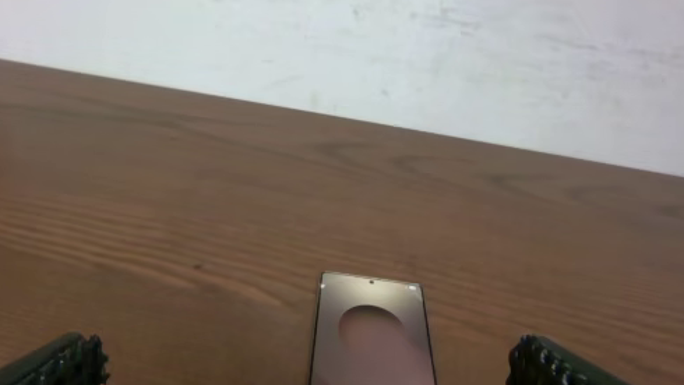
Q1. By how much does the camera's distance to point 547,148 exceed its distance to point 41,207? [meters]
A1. 0.269m.

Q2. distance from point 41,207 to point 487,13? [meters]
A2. 0.501m.

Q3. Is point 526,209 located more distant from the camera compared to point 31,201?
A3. Yes.

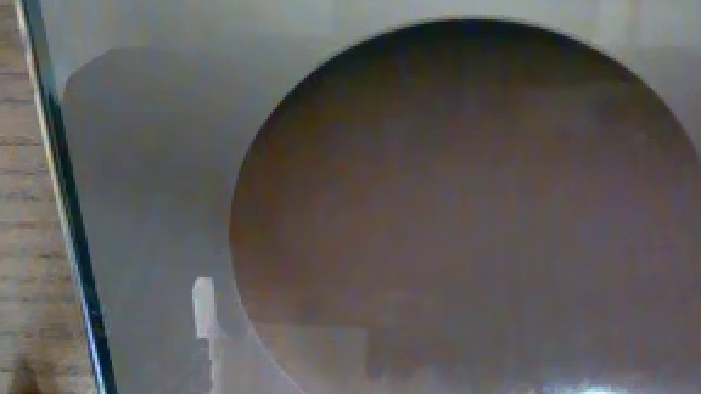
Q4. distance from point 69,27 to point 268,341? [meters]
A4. 0.036m.

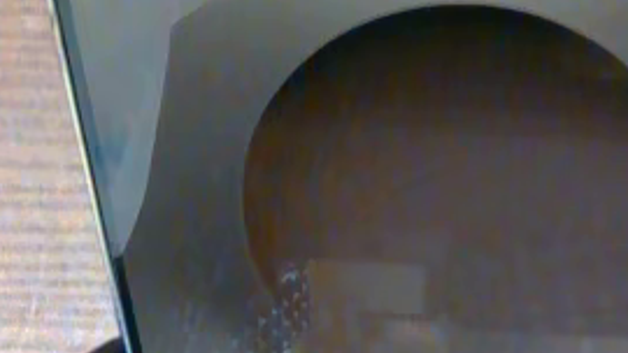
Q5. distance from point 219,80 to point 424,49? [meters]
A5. 0.020m.

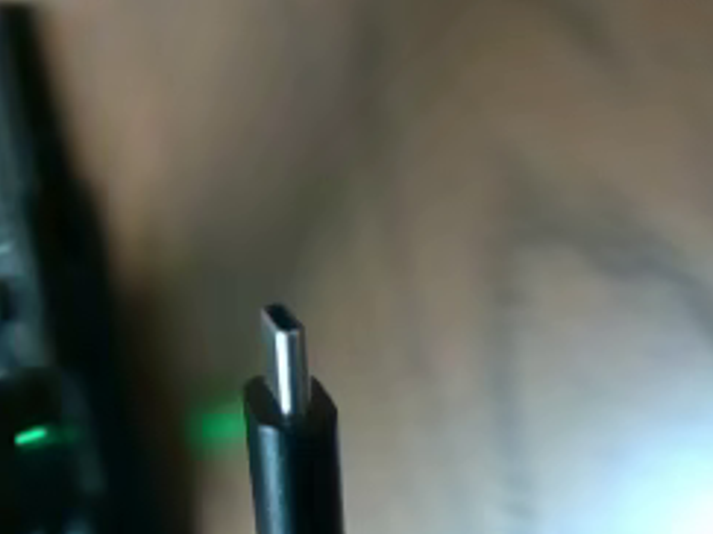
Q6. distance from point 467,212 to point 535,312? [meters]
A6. 0.029m.

